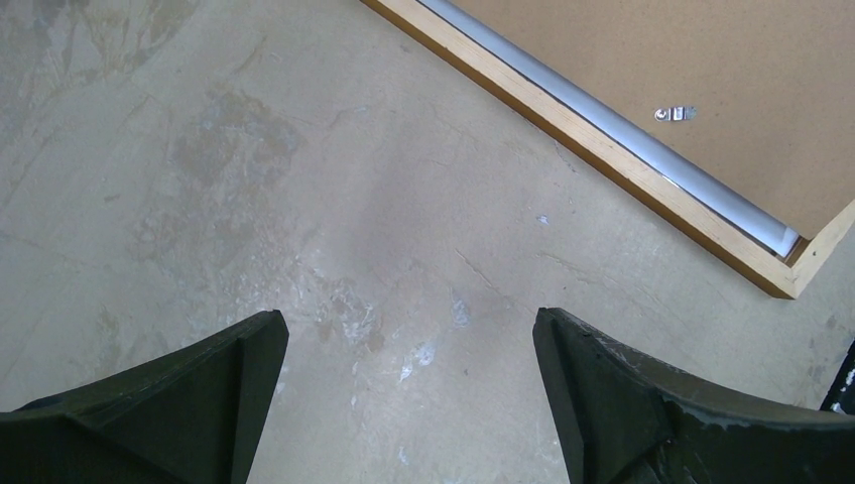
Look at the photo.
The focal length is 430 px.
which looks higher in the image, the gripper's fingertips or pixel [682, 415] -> the gripper's fingertips
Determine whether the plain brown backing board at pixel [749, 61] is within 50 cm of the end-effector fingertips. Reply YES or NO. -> YES
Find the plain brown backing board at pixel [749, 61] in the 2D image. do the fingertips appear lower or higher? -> lower
